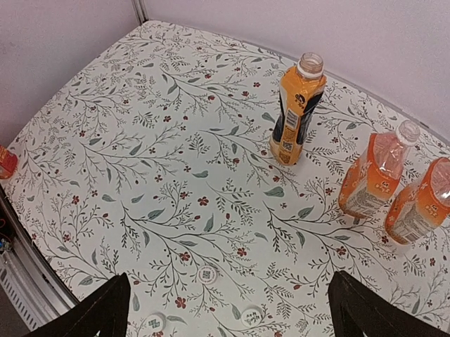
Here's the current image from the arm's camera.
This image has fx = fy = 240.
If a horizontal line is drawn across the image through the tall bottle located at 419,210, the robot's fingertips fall below it.
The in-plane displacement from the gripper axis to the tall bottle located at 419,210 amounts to 26 centimeters right and 7 centimeters down.
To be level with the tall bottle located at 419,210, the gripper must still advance 14 centimeters.
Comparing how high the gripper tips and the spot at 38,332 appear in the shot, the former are higher.
